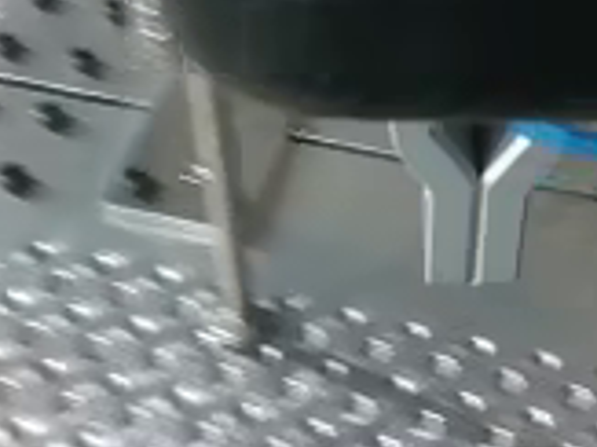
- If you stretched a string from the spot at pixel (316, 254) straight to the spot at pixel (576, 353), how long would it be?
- 8.7 cm
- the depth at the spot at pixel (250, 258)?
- 35.6 cm
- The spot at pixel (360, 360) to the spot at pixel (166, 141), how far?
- 10.7 cm
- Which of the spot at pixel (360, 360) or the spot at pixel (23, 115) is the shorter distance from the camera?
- the spot at pixel (360, 360)
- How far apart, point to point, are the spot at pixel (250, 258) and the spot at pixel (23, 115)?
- 10.4 cm
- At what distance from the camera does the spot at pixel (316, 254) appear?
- 35.7 cm
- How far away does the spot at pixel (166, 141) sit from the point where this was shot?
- 38.4 cm
